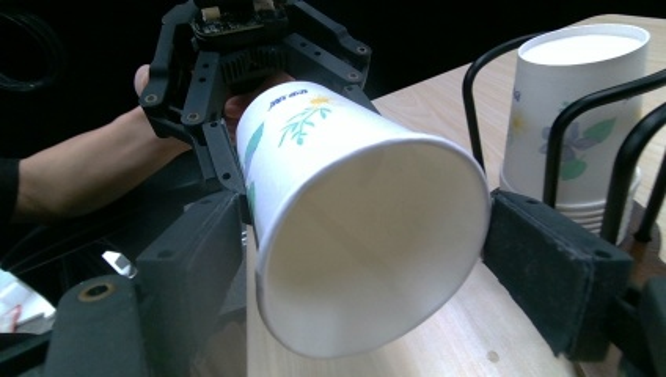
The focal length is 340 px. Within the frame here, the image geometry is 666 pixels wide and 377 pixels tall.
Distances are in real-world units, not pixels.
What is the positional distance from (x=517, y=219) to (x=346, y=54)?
12.5 centimetres

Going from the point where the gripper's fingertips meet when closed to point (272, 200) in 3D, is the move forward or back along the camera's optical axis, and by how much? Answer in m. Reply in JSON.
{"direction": "back", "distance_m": 0.038}

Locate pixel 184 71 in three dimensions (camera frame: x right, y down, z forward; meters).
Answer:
(-0.072, -0.057, 0.166)

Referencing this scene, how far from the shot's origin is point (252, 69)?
0.600ft

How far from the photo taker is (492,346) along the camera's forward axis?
0.197 meters

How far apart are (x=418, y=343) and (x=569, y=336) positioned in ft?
0.505

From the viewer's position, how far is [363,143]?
67mm

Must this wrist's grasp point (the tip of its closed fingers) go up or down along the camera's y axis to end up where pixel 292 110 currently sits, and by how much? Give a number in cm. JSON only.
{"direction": "up", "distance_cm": 3.0}

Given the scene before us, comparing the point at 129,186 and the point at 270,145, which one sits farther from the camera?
the point at 129,186

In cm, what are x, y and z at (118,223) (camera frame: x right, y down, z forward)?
(-23.4, 3.9, 37.2)

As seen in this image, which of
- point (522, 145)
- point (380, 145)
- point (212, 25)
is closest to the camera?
point (380, 145)

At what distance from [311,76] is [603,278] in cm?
14.3

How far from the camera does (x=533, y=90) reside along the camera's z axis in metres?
0.173

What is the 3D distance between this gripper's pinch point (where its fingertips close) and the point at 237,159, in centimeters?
5.0

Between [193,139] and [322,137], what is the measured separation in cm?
8.1

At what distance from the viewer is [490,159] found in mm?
332

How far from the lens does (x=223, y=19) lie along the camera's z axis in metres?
0.171

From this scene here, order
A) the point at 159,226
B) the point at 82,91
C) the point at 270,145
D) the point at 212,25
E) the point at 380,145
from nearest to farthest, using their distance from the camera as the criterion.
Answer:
the point at 380,145, the point at 270,145, the point at 212,25, the point at 159,226, the point at 82,91

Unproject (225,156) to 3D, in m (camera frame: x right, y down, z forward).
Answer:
(-0.040, -0.012, 0.126)

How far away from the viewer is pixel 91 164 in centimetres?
31.8

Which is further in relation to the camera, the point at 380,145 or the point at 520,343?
the point at 520,343

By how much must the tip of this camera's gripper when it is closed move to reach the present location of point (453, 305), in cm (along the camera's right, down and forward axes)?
(7.1, 7.1, 11.2)

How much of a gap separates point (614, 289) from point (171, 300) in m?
0.086

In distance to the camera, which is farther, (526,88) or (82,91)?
(82,91)

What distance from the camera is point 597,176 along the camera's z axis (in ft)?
0.584

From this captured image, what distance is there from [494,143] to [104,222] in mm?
422

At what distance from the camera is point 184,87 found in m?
0.163
